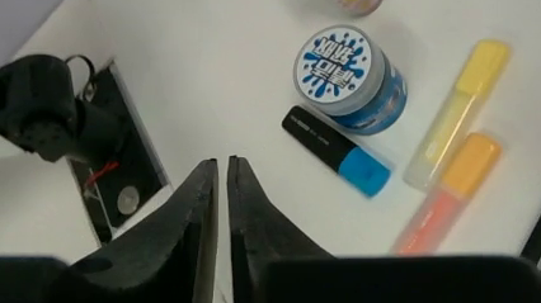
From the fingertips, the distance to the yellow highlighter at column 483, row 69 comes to 26.7 cm.
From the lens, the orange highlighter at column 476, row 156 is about 32.8 cm away.
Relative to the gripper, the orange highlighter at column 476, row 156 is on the right.
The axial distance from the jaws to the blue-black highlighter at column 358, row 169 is 12.1 cm.
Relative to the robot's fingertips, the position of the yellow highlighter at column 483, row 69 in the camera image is higher.
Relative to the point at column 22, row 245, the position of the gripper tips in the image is higher.
